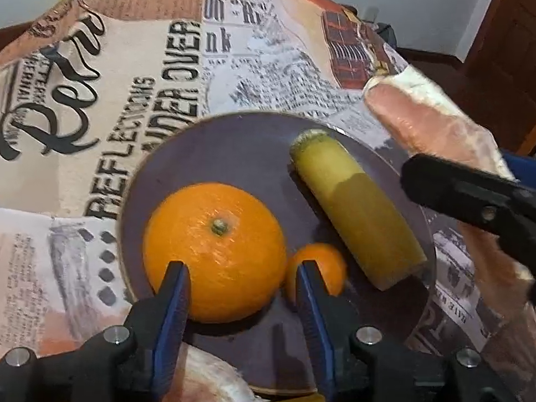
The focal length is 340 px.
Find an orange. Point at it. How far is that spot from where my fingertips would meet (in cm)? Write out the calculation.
Where the fingertips would meet: pixel (243, 274), depth: about 13.1 cm
Orange: pixel (217, 228), depth: about 13.9 cm
Forward = object depth - fingertip depth = 13.9 - 13.1 = 0.8 cm
Right of the fingertips: about -1.1 cm
Down from the fingertips: about -1.7 cm
Total distance = sqrt(forward^2 + right^2 + down^2) = sqrt(0.8^2 + (-1.1)^2 + (-1.7)^2) = 2.2 cm
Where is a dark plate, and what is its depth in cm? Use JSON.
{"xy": [242, 151], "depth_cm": 23.6}
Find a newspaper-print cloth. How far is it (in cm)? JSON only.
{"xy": [149, 50], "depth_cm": 37.8}
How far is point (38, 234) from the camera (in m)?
0.172
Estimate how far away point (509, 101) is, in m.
1.586
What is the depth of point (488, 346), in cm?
15.9
